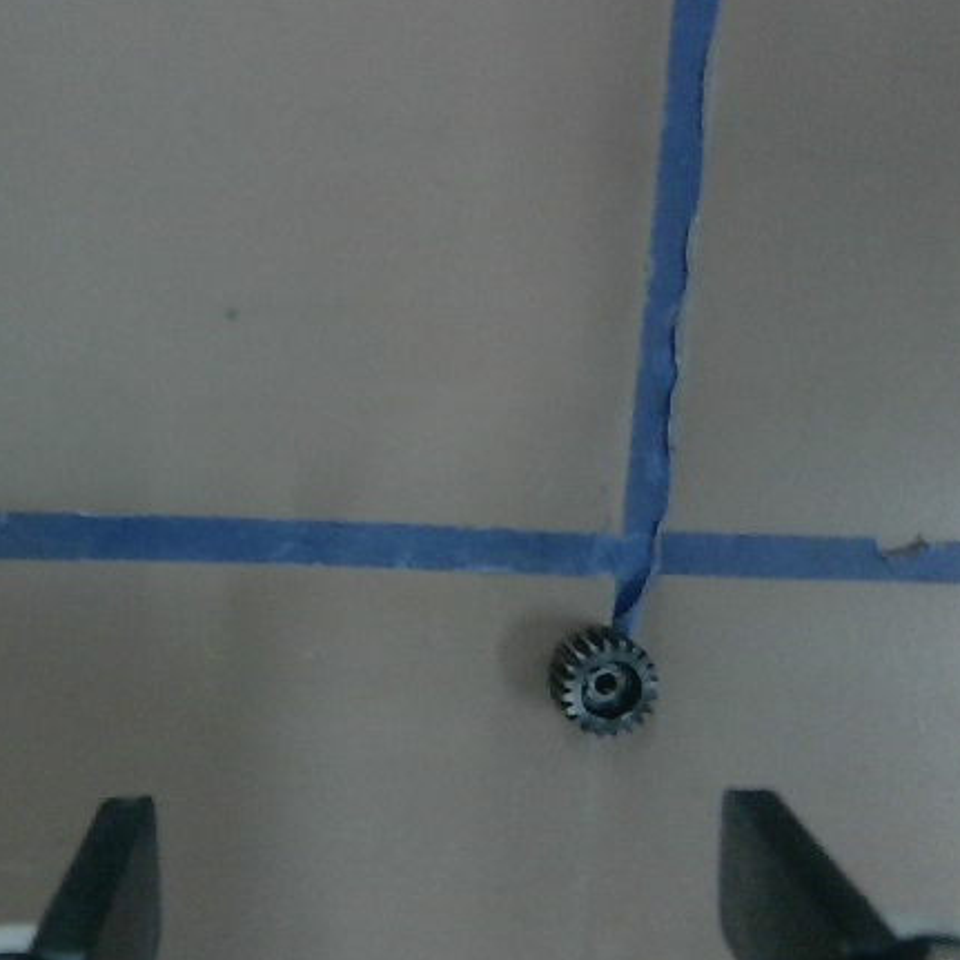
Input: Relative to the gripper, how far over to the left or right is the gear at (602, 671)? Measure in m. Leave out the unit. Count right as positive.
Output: 0.040
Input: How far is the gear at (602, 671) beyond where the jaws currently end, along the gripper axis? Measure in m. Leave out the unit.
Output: 0.062
